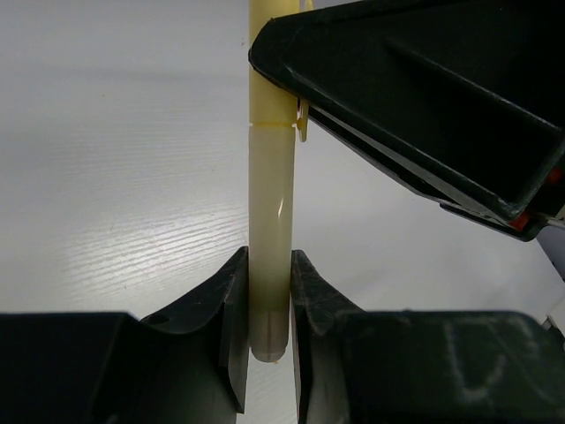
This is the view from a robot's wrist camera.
1. Estimate the camera's range to the point at (70,238). (Unit: millimeters)
245 mm.
2. The point at (28,52) is how far from the camera, in millimeters?
291 mm.
3. the depth at the yellow tube at (268,177), in millimeters?
109 mm.
4. Need the closer of the point at (183,110) and the point at (405,363) to the camera.
The point at (405,363).
5. The point at (476,36) is less than 54 mm from camera, true? True or false?
False.
6. Looking at this photo, what's the depth of the point at (511,242), in millimeters?
570 mm.
7. From this vantage point, how far off is the point at (171,61), in millimeters?
367 mm.
8. Please estimate how far the yellow tube at (268,177) lies from the point at (183,110). (Unit: millimeters)
273 mm.
